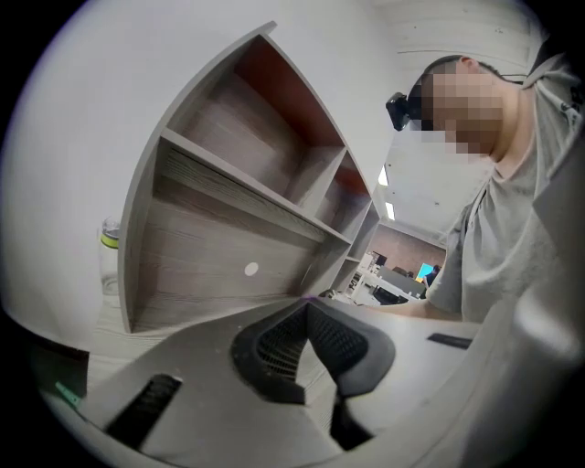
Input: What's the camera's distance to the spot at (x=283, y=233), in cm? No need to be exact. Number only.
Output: 45
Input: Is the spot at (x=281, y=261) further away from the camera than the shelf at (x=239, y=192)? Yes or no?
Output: Yes.
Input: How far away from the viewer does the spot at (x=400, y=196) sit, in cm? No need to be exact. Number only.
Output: 290
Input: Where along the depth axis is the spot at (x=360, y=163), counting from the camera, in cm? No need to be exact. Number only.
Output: 61
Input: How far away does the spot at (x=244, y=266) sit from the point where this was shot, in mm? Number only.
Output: 392
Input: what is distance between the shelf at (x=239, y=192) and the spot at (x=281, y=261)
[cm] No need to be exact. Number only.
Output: 29
